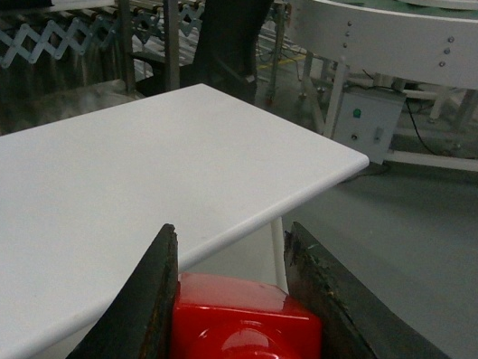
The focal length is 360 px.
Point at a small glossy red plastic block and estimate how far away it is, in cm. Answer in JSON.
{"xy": [236, 325], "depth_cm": 7.3}
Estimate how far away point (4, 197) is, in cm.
55.3
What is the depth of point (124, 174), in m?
0.61
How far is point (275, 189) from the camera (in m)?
0.57
